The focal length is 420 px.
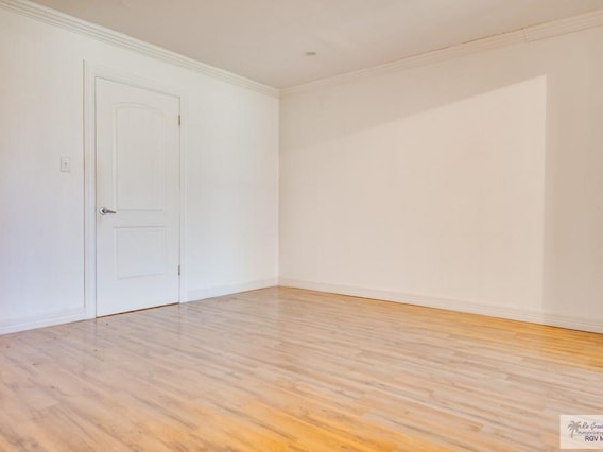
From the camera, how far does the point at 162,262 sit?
4.10 m

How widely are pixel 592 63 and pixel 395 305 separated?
8.68ft

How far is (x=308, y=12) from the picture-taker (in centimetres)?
323

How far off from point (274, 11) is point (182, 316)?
2655 mm

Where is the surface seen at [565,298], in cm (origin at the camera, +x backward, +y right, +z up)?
(-338, 214, -59)

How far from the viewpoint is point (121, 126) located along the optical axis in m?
3.74

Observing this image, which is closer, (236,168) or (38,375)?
(38,375)

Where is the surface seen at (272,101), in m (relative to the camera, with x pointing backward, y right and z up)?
(-5.28, -0.37, 1.59)

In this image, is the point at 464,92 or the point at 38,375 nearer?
the point at 38,375

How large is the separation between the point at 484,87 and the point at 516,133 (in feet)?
1.71

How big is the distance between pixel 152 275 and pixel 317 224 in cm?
199

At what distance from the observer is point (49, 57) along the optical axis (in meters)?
3.28

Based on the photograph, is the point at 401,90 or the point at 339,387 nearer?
the point at 339,387

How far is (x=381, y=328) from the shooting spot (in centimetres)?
332

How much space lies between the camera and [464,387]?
2.15 metres

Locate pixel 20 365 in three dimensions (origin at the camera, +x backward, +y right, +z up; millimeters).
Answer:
(-2441, -1656, -823)

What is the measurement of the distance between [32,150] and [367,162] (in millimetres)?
3128

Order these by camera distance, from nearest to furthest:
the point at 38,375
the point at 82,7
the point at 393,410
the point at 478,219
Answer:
the point at 393,410 → the point at 38,375 → the point at 82,7 → the point at 478,219

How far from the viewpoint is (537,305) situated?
3497mm

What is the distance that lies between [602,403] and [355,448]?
4.21 ft

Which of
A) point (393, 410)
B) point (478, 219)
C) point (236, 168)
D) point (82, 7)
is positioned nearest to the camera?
point (393, 410)

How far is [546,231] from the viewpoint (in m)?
3.46

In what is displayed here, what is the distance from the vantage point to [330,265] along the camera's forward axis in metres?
4.91
